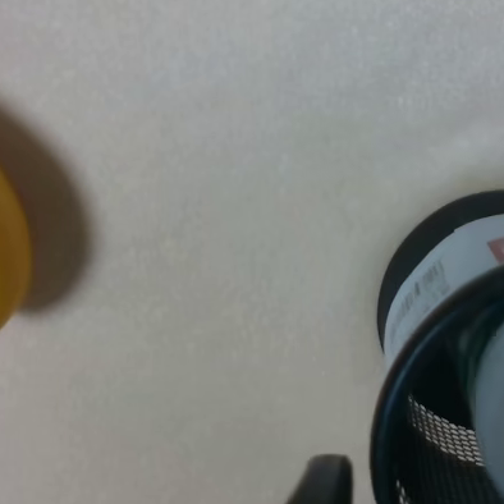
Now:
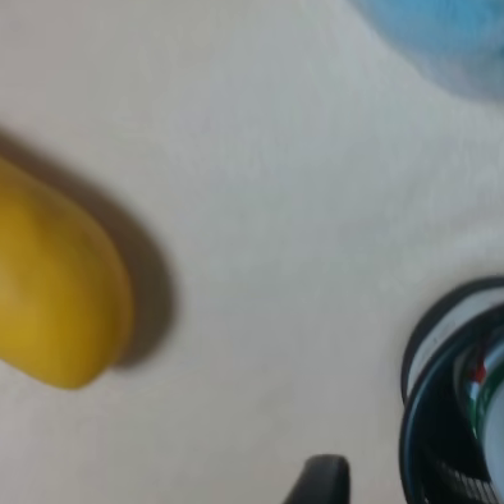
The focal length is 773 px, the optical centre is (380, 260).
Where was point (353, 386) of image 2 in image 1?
[320, 328]
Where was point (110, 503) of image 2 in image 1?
[36, 467]
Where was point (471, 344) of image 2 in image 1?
[467, 314]
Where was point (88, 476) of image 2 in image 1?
[7, 439]
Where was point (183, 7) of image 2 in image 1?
out of view
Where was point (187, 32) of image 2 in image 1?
out of view
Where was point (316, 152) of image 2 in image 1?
[259, 35]
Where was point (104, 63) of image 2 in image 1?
out of view
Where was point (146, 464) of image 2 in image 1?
[75, 424]
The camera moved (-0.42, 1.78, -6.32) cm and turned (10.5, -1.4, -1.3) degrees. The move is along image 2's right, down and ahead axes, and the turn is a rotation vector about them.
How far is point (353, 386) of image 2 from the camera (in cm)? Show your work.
Same point in image 1: (320, 328)
Lens distortion: small
Corrected for the turn = (320, 328) rotated by (-10.5, 1.4, 1.3) degrees = (334, 473)
Parallax in y = 473 - 386 = 87 px
Pixels from centre = 473 - 260 = 213 px
Depth = (focal length * move down - pixels from centre * move ahead) / parallax = (773 * 1.78 - 213 * (-6.32)) / 87 = (1375.94 - (-1346.16)) / 87 = 2722.1 / 87 = 31.3 cm
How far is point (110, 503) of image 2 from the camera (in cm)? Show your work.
Same point in image 1: (36, 467)
Lens distortion: small
Corrected for the turn = (36, 467) rotated by (-10.5, 1.4, 1.3) degrees = (29, 617)
Parallax in y = 617 - 503 = 114 px
Pixels from centre = 617 - 260 = 357 px
Depth = (focal length * move down - pixels from centre * move ahead) / parallax = (773 * 1.78 - 357 * (-6.32)) / 114 = (1375.94 - (-2256.24)) / 114 = 3632.18 / 114 = 31.9 cm
